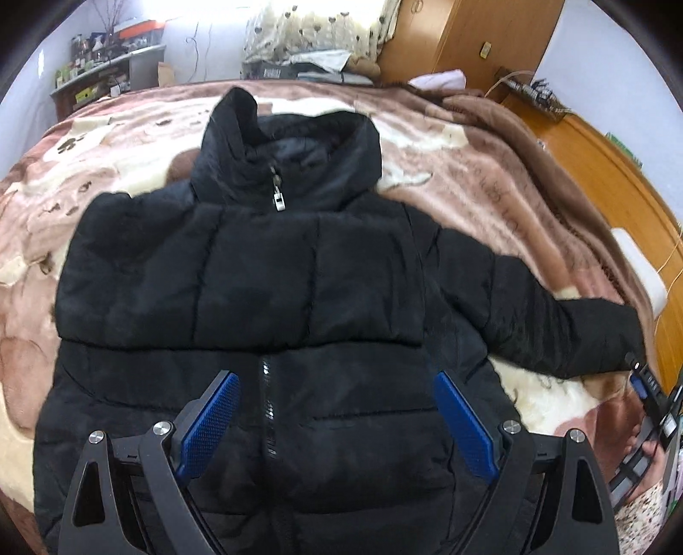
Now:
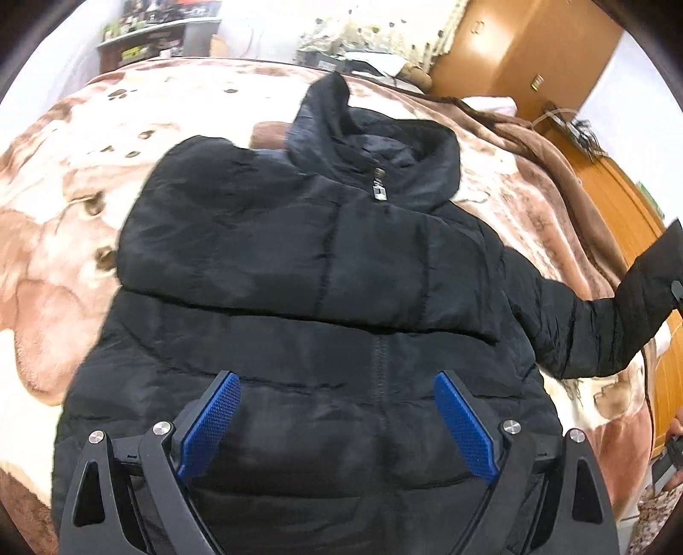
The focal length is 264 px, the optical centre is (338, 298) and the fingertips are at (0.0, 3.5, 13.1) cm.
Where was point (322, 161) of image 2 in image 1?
[218, 185]
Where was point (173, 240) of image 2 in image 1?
[88, 293]
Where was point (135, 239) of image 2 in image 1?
[64, 297]
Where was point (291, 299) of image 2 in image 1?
[171, 332]
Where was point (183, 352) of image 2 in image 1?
[104, 388]
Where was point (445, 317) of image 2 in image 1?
[336, 327]
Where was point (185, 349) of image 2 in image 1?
[105, 385]
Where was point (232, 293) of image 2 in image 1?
[125, 334]
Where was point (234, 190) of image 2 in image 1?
[127, 239]
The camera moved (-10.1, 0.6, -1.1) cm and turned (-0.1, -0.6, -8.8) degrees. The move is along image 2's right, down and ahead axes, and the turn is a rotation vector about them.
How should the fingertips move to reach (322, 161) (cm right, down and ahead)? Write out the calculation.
Same point in image 1: (218, 185)
Lens distortion: too large to triangulate
Depth: about 28.8 cm
Right of the camera: about -2.0 cm
Down from the camera: about -16.6 cm
Offset = (right, down, depth) - fingertips = (-2.0, -16.6, 28.8) - (0.0, 3.5, 13.1) = (-2.0, -20.1, 15.7) cm
Is that point where the fingertips would close? no
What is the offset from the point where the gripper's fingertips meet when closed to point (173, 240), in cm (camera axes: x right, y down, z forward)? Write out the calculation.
Same point in image 1: (88, 293)
Lens distortion: too large to triangulate
Depth: about 18.4 cm
Right of the camera: about -13.7 cm
Down from the camera: about -4.8 cm
Offset = (right, down, depth) - fingertips = (-13.7, -4.8, 18.4) - (0.0, 3.5, 13.1) = (-13.7, -8.3, 5.3) cm
Is that point where the fingertips would close? no
